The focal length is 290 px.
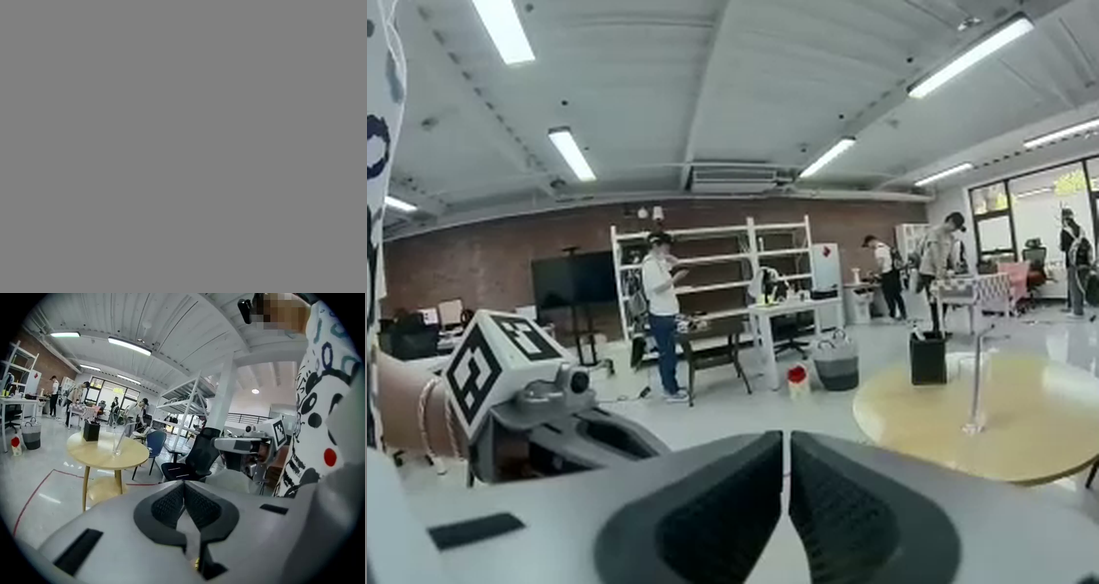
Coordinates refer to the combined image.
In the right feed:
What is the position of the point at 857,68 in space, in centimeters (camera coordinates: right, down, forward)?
(111.3, -215.9, 224.4)

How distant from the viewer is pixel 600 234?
4.564 meters

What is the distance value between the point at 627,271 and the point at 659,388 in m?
1.924

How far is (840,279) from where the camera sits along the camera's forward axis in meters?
5.035

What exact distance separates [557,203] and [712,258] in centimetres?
265.6

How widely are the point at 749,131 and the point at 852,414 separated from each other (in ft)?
11.335

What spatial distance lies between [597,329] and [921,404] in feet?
15.298

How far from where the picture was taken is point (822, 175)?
4.795m

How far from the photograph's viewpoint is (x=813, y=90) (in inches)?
104.30

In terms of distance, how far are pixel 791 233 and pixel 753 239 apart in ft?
2.697

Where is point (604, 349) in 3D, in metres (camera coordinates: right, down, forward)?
(-2.011, 0.882, 4.487)

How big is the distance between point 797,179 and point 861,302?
2.497m

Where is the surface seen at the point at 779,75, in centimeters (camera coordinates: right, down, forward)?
(37.7, -207.6, 240.9)

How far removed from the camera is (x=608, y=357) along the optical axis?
4.390m

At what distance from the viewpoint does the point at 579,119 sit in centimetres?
280.6

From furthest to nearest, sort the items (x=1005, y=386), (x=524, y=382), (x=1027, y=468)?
(x=1005, y=386), (x=1027, y=468), (x=524, y=382)

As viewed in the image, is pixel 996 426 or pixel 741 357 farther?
pixel 741 357

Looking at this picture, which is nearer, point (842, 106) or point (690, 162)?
point (842, 106)

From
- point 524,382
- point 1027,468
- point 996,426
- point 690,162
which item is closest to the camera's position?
point 524,382

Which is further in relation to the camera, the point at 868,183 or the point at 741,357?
the point at 868,183

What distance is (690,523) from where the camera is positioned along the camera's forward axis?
0.207 feet

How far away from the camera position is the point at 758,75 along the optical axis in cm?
240.0

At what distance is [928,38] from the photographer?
166.8 centimetres
